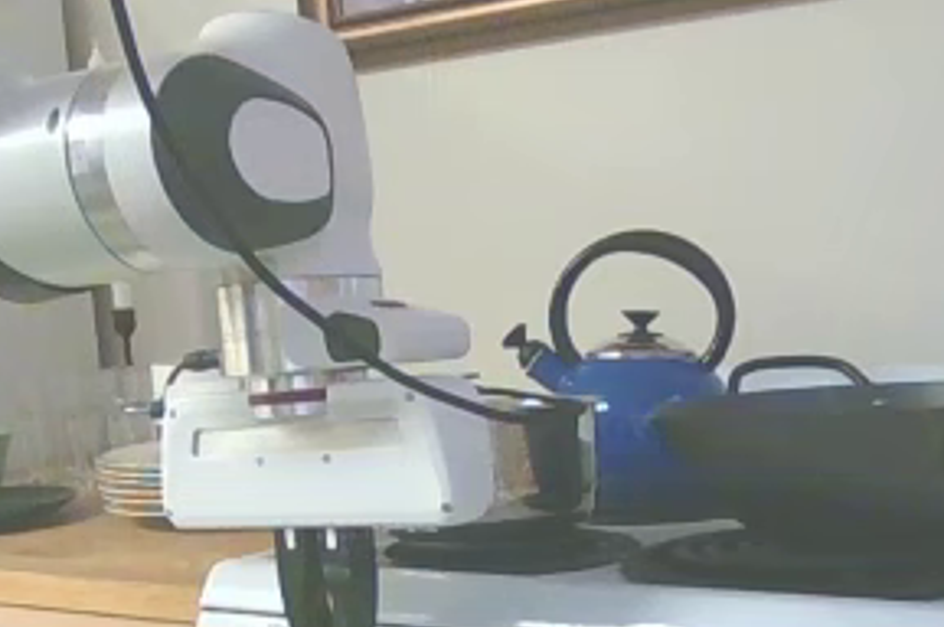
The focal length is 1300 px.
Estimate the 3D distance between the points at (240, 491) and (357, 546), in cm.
7.4
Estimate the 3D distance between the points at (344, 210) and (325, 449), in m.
0.12
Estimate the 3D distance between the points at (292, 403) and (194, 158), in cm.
14.6
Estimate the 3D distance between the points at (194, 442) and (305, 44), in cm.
21.8
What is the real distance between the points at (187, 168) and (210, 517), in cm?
22.3
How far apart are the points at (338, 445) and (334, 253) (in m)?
0.10
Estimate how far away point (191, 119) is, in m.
0.54
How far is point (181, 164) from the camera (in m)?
0.54
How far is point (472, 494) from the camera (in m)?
0.63
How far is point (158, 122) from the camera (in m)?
0.53
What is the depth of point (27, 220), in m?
0.57
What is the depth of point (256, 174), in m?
0.56
